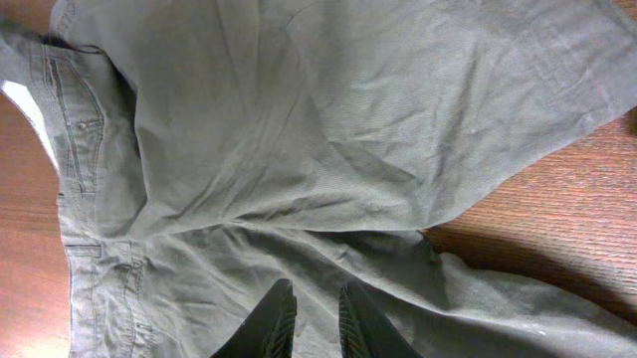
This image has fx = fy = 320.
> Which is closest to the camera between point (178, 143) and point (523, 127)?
point (523, 127)
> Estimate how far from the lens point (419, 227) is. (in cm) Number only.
21.9
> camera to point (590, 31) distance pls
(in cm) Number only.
17.8
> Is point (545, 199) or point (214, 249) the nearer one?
point (545, 199)
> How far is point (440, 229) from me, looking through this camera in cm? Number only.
21.7
